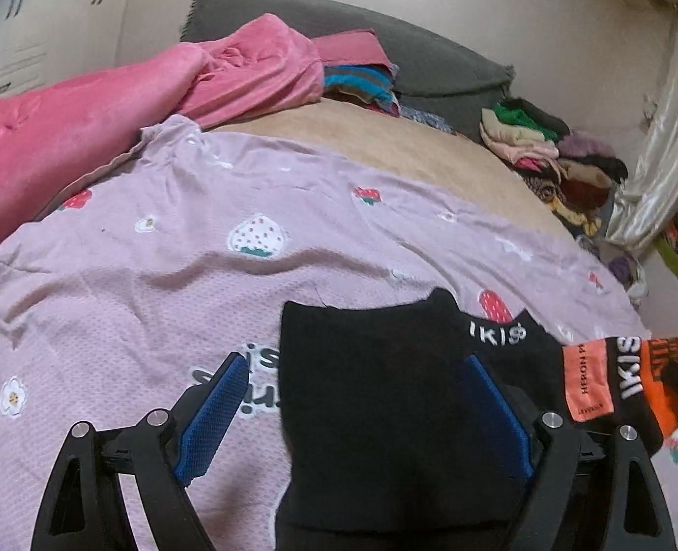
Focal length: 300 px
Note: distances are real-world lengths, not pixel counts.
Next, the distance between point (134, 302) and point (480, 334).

32 centimeters

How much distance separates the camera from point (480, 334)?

28 centimeters

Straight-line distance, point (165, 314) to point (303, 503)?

16 centimeters

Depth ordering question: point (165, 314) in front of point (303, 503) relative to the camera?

No

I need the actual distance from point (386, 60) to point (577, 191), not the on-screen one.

133 centimeters

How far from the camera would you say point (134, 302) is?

19 centimeters

